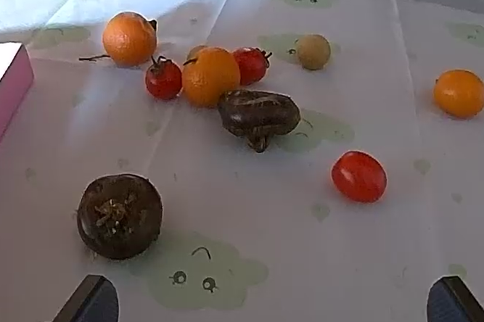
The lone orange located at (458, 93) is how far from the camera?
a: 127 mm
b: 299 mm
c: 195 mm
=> b: 299 mm
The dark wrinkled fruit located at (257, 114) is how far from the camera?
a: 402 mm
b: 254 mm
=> b: 254 mm
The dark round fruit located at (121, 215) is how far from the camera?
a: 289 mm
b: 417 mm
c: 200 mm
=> c: 200 mm
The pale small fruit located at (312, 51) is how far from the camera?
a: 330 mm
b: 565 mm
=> a: 330 mm
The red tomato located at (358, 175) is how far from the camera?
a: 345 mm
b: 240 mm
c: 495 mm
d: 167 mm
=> b: 240 mm
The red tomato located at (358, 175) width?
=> 33 mm
